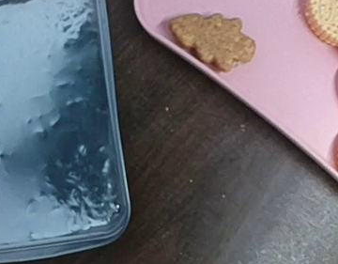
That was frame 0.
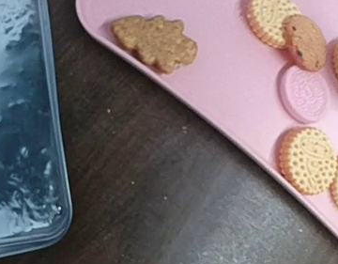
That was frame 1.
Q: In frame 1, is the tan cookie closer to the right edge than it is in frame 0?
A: No.
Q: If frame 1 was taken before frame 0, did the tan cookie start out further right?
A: No.
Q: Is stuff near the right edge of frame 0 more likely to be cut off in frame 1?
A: No.
